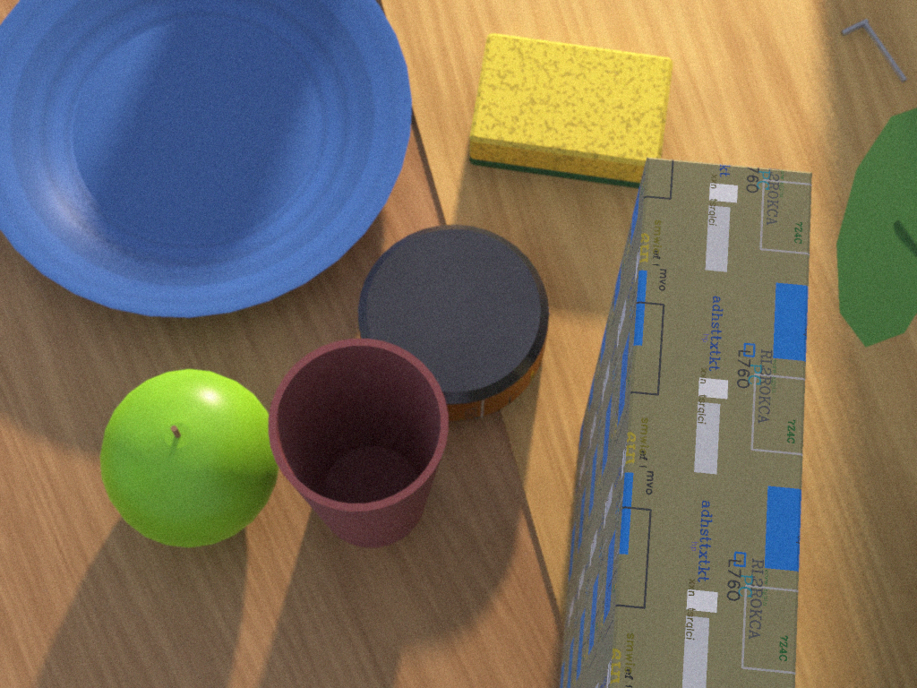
How much is the distance from the can at x=460, y=313 to the plate at x=196, y=144? Use mm. Roughly is fine. Don't use digits. One hundred sixty-four millimetres.
Roughly how far is the hex key at x=878, y=43 from the spot at x=154, y=486 in the actual scene? Use mm. Roughly is fine. Don't use digits. Four hundred twelve millimetres.
Please compute the straight-line distance between the cup at x=360, y=437 and the spot at x=571, y=571. Use mm. Roughly is fine. Don't use digits. One hundred twelve millimetres.
Which sits in front relative to the camera, the spot at x=154, y=486 or the plate at x=196, y=144? The spot at x=154, y=486.
Work out how far the can at x=460, y=313 is from the camera's viewpoint. Use mm. Roughly is fine. Don't use digits. Seven hundred thirty-nine millimetres.
